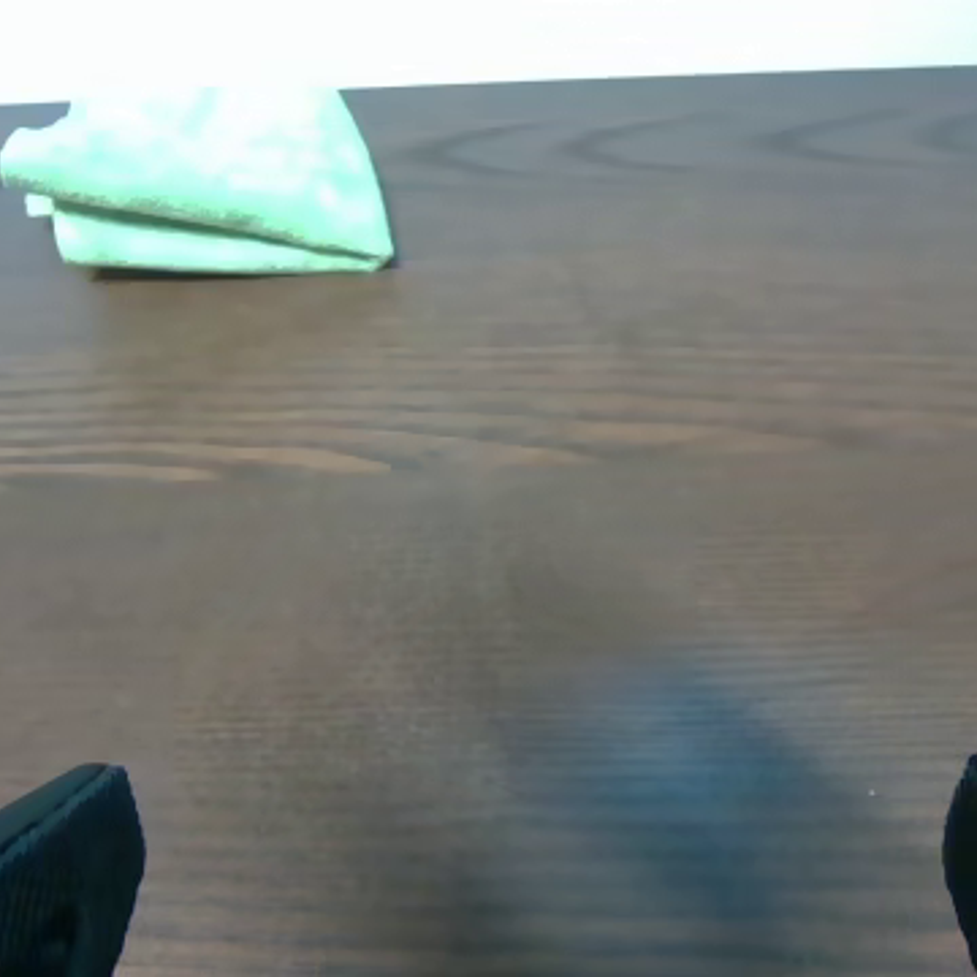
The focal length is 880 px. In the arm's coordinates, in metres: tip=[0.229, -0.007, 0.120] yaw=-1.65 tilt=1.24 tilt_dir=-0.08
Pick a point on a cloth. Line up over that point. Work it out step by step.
Cloth: at (210, 177)
Where the gripper would land: below the picture
Gap right in the picture ≈ -0.136 m
Gap up in the picture ≈ 0.314 m
Picture right, in the arm's axes = (cos(yaw), sin(yaw)) = (cos(-1.65), sin(-1.65)) = (-0.079, -0.997)
Picture up, in the arm's axes = (-sin(yaw), cos(yaw)) = (0.997, -0.079)
Move = gap right * picture right + gap up * picture up = -0.136 * (-0.079, -0.997) + 0.314 * (0.997, -0.079) = (0.324, 0.111) m
New position = tip + move = (0.229, -0.007) + (0.324, 0.111) = (0.553, 0.104) m
Distance to move = sqrt(0.324^2 + 0.111^2) = 0.342 m
Lined up before moving (within 0.02 m)? 0.342 >= 0.02, so no
